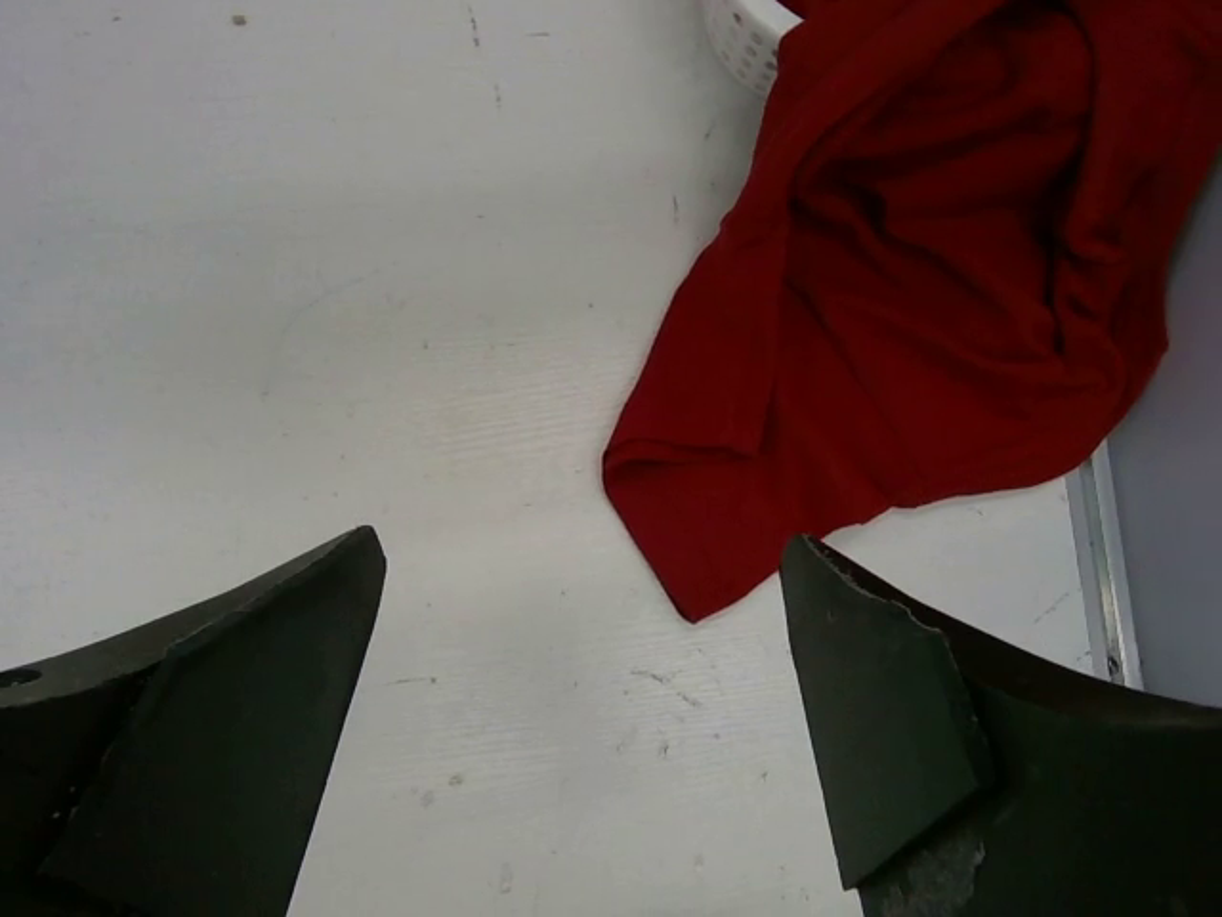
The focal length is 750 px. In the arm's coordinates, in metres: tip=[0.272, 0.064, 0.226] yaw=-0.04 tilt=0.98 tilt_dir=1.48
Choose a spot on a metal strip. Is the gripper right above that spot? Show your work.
Metal strip: at (1093, 554)
Where the gripper would land: (564, 541)
Error right in the image ~ 0.282 m
Error up in the image ~ -0.006 m
Image right, in the arm's axes = (cos(yaw), sin(yaw)) = (cos(-0.04), sin(-0.04)) = (0.999, -0.040)
Image up, in the arm's axes = (-sin(yaw), cos(yaw)) = (0.040, 0.999)
Move = error right * image right + error up * image up = 0.282 * (0.999, -0.040) + (-0.006) * (0.040, 0.999) = (0.281, -0.017) m
Target = tip + move = (0.272, 0.064) + (0.281, -0.017) = (0.553, 0.047) m
Length of the move = sqrt(0.281**2 + (-0.017)**2) = 0.282 m
Lined up (within 0.02 m)? 0.282 >= 0.02, so no
